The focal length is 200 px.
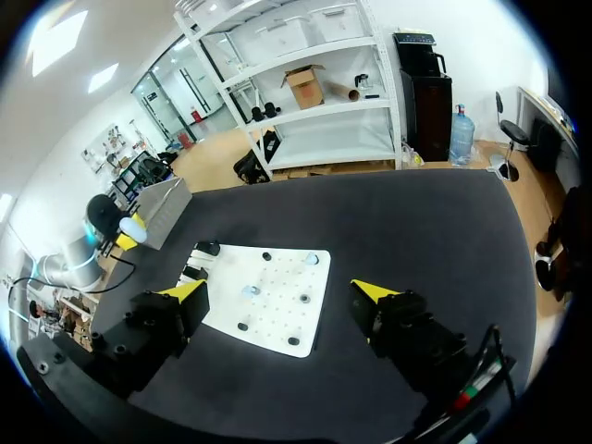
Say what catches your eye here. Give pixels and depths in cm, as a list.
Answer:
- grey box (167, 206): 50.0 cm
- board (278, 278): 28.7 cm

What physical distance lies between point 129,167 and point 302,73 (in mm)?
3154

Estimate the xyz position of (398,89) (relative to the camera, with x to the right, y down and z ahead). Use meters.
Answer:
(0.931, -1.039, 1.153)

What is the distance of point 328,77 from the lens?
129.9 cm

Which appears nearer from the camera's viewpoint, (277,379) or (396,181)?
(277,379)

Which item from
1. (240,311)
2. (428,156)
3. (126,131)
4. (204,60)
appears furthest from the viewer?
(126,131)

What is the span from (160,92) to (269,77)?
3278mm

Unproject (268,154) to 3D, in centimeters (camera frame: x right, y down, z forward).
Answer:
(-15.1, -57.9, 179.8)

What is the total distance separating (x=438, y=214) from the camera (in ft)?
0.814

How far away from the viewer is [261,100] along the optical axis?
162.1 cm

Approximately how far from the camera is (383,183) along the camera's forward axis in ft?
1.098

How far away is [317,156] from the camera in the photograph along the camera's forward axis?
1538 millimetres

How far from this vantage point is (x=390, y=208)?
0.295m

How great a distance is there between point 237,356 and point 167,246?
0.370m

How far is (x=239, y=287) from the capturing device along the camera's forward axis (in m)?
0.301

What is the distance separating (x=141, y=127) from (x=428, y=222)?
493.8 cm

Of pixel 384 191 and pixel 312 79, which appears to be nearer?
pixel 384 191

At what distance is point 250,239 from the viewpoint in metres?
0.370
